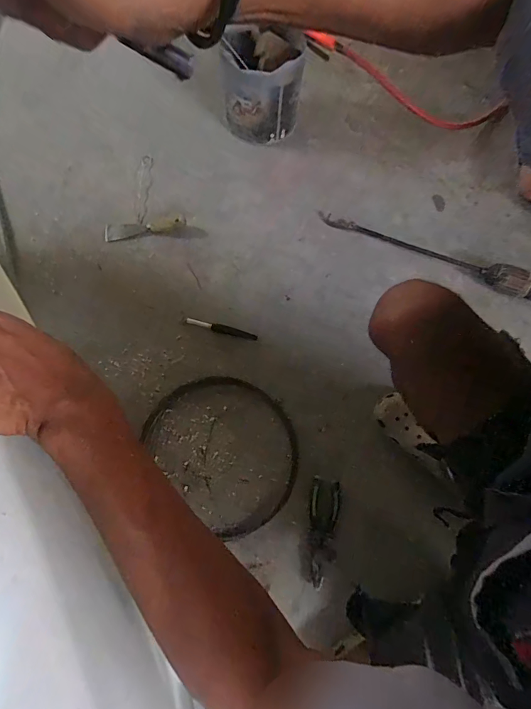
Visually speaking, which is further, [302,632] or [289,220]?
[289,220]

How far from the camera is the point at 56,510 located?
0.28m

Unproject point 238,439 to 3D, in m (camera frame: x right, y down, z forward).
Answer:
(-0.050, 0.161, 0.748)

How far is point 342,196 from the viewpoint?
0.95m

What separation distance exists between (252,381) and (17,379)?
547 mm

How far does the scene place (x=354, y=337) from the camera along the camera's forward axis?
814 millimetres

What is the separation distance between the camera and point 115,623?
0.28 metres

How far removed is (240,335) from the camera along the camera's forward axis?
813 mm

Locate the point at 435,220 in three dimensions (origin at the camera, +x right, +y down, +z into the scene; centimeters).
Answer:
(39.8, -31.3, 92.9)

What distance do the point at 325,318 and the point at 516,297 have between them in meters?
0.41

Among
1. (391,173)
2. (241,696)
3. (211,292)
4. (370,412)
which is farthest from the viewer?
(391,173)

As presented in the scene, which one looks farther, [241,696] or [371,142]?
[371,142]

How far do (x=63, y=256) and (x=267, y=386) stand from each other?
53.2 cm

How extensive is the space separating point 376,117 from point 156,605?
112.9 centimetres

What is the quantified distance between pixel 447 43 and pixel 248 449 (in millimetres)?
630

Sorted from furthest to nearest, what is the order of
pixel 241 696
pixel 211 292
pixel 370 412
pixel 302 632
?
pixel 211 292
pixel 370 412
pixel 302 632
pixel 241 696

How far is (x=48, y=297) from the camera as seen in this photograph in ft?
2.71

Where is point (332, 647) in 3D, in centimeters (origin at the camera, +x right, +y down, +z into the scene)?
(10.4, 45.0, 60.8)

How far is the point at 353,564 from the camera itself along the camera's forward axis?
674 mm

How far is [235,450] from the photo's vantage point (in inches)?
29.15

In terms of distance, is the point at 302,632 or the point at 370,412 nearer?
the point at 302,632

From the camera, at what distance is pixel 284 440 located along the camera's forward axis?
2.448 ft

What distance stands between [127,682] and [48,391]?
7.70 inches
